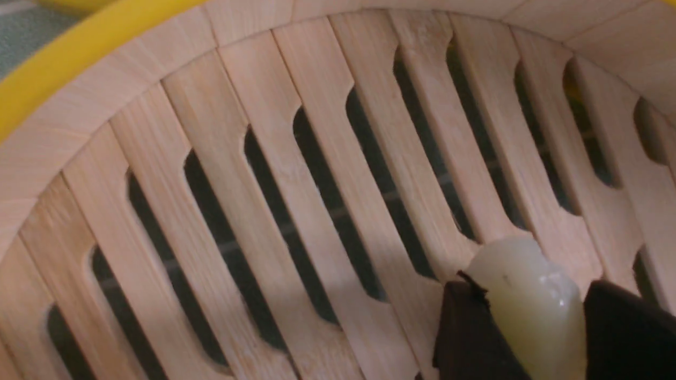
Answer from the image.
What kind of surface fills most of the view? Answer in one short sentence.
It is a light wooden or bamboo slatted base with long gaps, like a steamer basket.
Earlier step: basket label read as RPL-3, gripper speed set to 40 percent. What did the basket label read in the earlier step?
RPL-3
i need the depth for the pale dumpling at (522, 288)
10.7 cm
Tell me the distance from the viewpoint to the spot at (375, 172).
12.9 cm
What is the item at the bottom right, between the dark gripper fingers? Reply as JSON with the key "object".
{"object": "a pale, glossy, rounded item that looks like a dumpling"}
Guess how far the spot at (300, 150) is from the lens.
12.5 cm
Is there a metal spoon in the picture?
No, there isn't.
